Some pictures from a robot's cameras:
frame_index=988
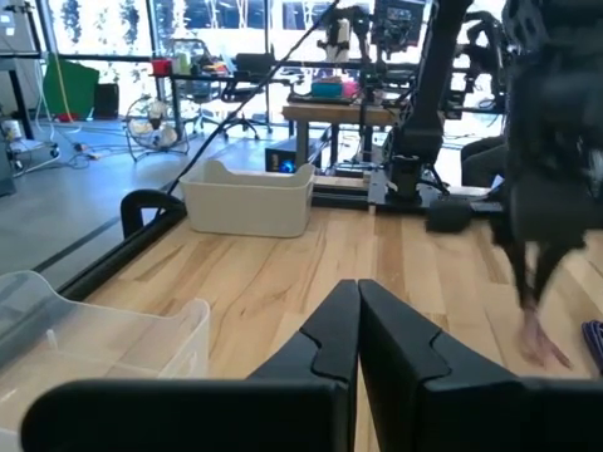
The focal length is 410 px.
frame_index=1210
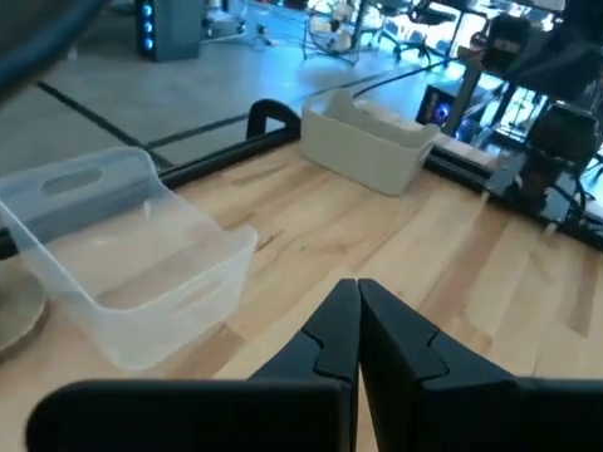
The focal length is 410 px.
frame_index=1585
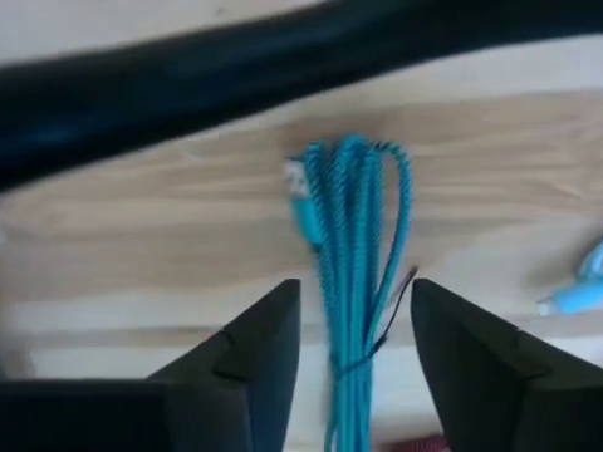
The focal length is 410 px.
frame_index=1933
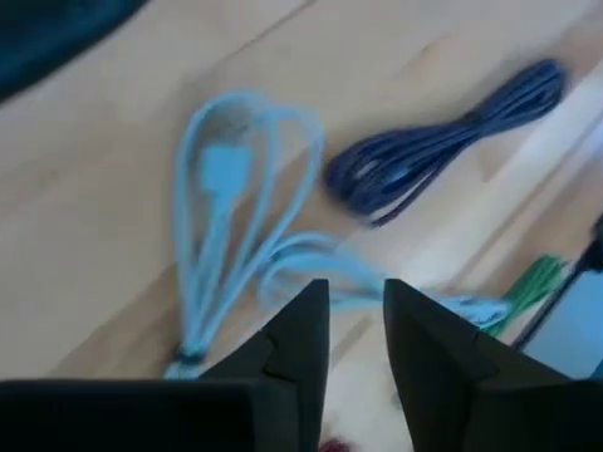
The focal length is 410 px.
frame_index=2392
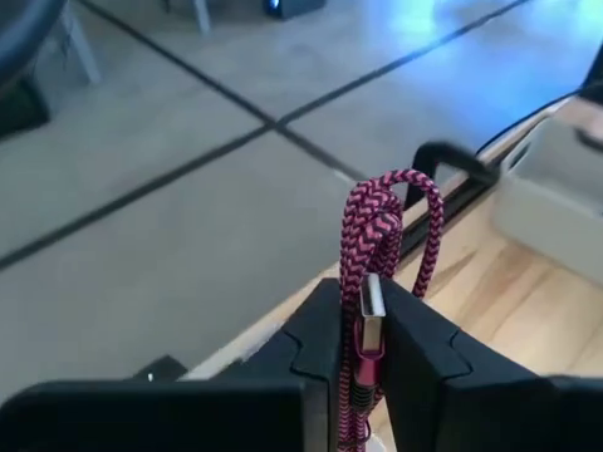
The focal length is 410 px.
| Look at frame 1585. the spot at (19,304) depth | 0.6 ft |
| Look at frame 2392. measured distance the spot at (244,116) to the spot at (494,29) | 6.0 ft |
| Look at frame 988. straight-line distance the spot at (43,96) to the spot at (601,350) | 14.6 ft |
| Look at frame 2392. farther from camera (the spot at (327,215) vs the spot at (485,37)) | the spot at (485,37) |
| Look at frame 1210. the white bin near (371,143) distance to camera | 1.9 ft |
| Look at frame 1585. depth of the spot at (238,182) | 0.5 ft |
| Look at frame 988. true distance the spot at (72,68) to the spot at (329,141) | 8.3 ft |
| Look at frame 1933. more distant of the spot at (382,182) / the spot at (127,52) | the spot at (382,182) |
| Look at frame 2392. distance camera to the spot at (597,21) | 8.6 ft |
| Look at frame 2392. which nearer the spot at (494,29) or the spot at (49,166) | the spot at (49,166) |
